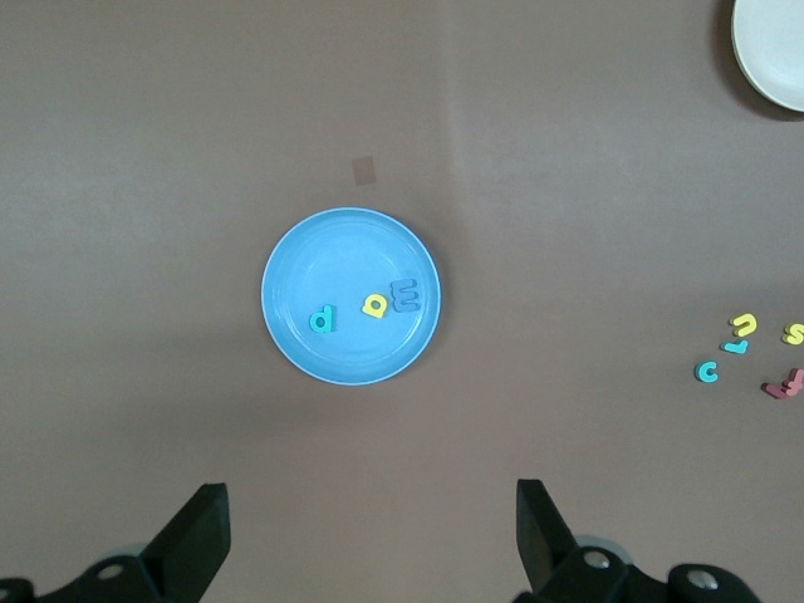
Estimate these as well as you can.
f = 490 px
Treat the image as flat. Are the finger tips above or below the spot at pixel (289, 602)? In the image, the finger tips are above the spot at pixel (289, 602).
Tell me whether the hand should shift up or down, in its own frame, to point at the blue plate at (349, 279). It's up in the gripper's frame.
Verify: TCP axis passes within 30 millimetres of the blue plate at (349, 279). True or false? False.
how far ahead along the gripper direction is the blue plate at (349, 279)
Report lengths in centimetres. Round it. Close to 40 centimetres.
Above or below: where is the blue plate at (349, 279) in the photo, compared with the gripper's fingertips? The blue plate at (349, 279) appears above the gripper's fingertips in the photo.
